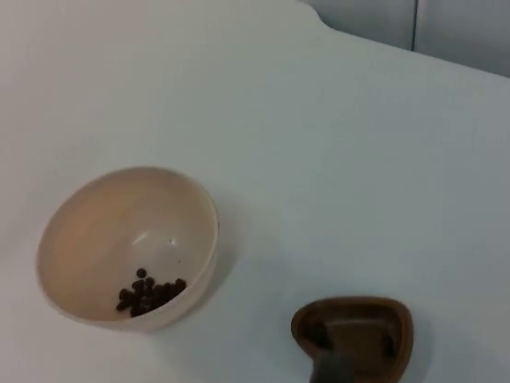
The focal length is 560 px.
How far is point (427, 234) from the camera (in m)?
0.50
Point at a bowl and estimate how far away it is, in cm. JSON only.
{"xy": [148, 218], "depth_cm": 51.9}
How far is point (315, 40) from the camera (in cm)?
65.6
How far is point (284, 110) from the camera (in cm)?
60.1
